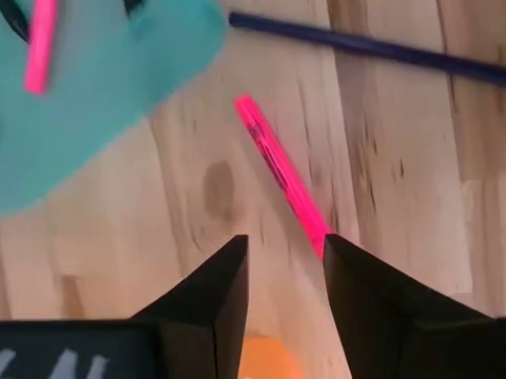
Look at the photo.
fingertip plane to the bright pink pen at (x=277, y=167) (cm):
5.9
